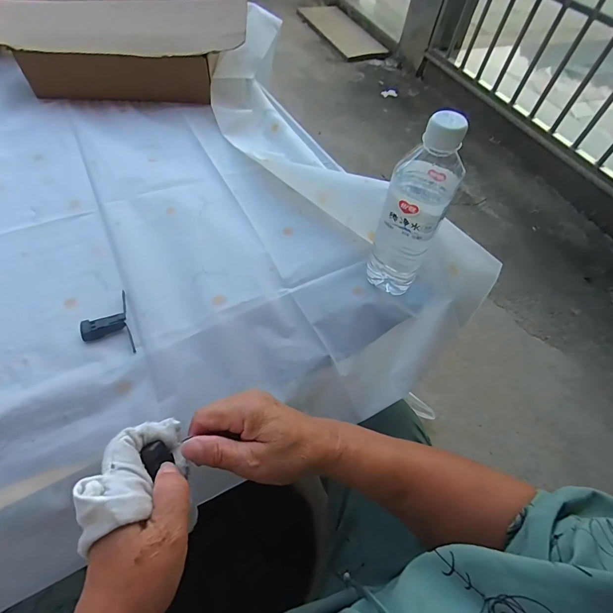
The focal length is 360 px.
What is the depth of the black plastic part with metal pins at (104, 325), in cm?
40.8
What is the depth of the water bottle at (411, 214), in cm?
38.9
